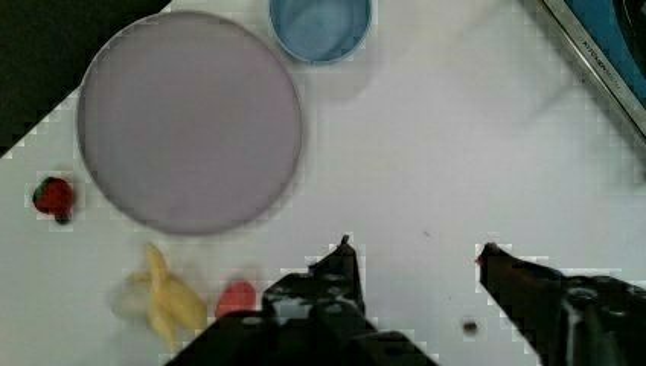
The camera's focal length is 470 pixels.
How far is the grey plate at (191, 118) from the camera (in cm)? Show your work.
Real size ≈ 23.8 cm
Opposite edges: (76, 122), (302, 122)
Apparent size = 302 - 76 = 226 px
Depth = focal length * real size / apparent size = 470 * 23.8 / 226 = 49.5 cm
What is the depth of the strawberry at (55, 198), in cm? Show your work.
Real size ≈ 4.3 cm
Opposite edges: (46, 214), (66, 180)
Apparent size = sqrt((66 - 46)^2 + (214 - 180)^2) = 39 px
Depth = focal length * real size / apparent size = 470 * 4.3 / 39 = 51.8 cm
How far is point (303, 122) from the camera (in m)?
0.53
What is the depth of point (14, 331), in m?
0.54
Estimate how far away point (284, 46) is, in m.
0.52
